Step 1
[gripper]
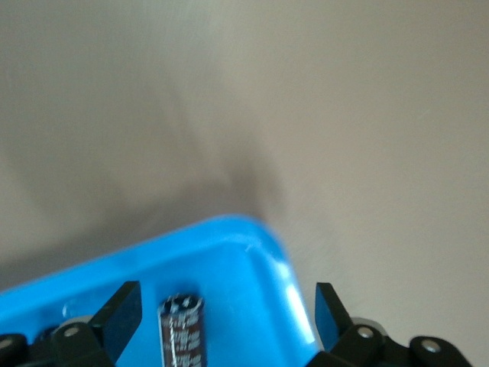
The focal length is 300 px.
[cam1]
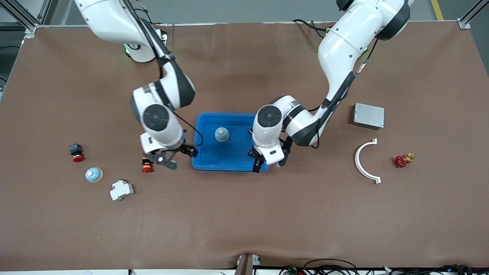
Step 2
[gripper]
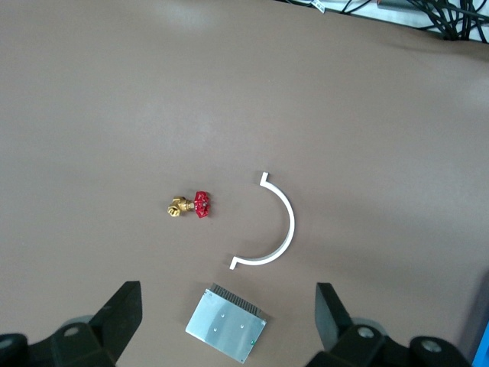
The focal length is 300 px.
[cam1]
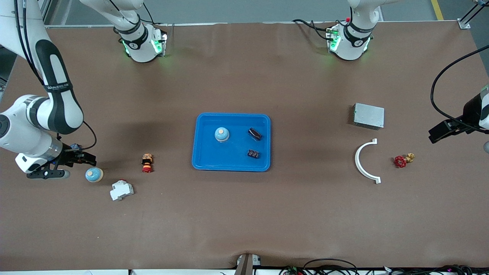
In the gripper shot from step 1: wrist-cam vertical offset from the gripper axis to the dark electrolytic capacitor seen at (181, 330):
Down: 0.029 meters.
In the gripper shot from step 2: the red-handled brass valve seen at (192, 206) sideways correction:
Left: 0.095 meters.
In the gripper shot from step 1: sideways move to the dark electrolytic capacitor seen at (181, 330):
Left: 0.030 meters.
